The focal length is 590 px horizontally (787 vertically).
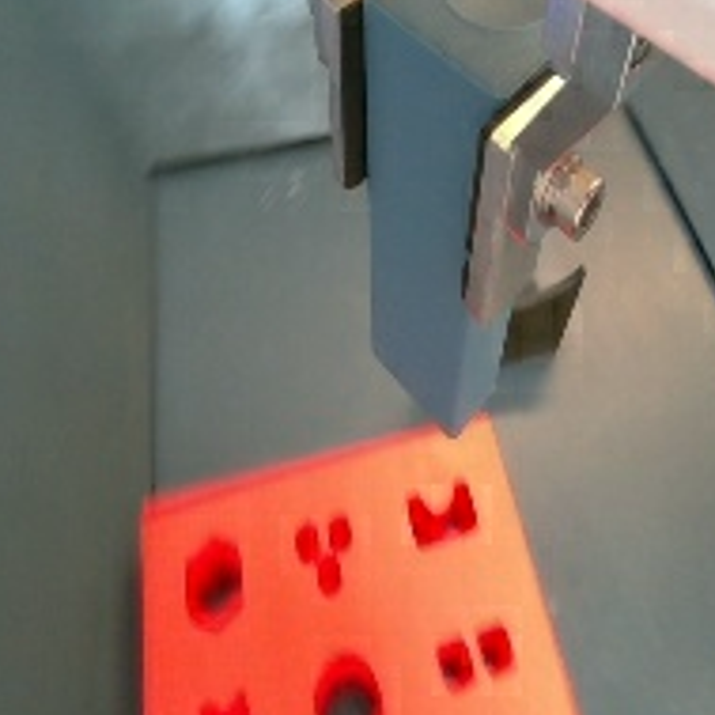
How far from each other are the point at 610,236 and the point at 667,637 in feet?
0.904

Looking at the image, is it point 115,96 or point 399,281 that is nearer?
point 399,281

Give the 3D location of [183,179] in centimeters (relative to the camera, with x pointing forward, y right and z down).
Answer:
(56.6, -16.4, -12.7)

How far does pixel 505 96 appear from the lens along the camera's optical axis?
0.351ft

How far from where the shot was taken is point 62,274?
434 mm

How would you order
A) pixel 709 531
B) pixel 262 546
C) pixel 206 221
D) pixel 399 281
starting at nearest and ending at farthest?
1. pixel 399 281
2. pixel 262 546
3. pixel 709 531
4. pixel 206 221

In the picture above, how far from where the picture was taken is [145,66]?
54.8 cm

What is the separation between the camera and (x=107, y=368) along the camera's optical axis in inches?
17.13

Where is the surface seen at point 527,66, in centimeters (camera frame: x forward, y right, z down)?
(11.0, 3.2, -4.2)

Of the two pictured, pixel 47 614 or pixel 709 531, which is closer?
pixel 47 614

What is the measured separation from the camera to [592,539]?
0.419 m

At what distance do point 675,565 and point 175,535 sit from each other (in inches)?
13.41

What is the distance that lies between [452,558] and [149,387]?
24.9 centimetres

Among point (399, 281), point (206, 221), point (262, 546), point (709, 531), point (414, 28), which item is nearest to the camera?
point (414, 28)

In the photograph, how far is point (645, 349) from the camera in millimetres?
489

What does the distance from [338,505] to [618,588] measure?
7.95 inches

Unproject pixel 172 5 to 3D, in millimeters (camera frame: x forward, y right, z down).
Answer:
(544, -169, -242)

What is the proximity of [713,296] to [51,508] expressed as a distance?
536 millimetres

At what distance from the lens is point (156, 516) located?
0.372m

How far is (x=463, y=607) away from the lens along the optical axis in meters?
0.350

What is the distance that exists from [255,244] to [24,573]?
0.273 metres

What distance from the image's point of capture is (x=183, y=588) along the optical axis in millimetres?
354

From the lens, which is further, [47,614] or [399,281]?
[47,614]
